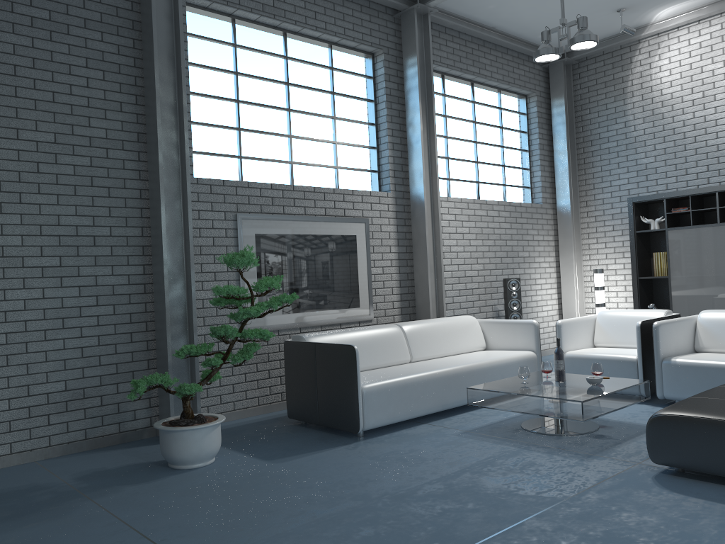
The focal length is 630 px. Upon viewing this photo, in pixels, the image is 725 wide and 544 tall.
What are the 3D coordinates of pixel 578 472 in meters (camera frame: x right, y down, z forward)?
(1.17, 1.08, 3.39)

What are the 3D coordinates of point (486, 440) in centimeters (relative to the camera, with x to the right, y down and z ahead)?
(82, 111, 414)

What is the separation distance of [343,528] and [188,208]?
2.78 m

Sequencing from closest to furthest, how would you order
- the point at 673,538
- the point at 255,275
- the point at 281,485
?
the point at 673,538 < the point at 281,485 < the point at 255,275

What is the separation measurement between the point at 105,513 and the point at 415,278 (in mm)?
4023

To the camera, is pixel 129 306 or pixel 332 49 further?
pixel 332 49

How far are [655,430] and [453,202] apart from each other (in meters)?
4.23

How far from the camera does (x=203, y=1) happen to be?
5264 millimetres

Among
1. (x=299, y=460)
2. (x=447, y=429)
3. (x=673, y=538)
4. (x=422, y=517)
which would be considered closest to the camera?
(x=673, y=538)

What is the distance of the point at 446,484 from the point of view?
3317mm

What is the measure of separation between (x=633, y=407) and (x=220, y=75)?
4.40 metres

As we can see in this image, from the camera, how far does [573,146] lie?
332 inches

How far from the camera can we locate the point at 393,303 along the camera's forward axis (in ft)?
21.2

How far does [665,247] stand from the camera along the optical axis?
744cm

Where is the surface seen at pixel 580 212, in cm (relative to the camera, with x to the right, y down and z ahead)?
(292, -80, 841)

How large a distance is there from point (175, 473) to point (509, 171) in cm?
597

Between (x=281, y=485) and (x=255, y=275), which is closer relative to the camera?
(x=281, y=485)

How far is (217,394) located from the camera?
512 cm

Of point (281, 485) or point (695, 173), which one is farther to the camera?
point (695, 173)

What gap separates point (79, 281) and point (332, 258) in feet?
7.50

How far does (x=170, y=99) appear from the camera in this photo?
4.73m

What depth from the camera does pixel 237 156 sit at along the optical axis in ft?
18.2

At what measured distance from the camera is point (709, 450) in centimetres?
309
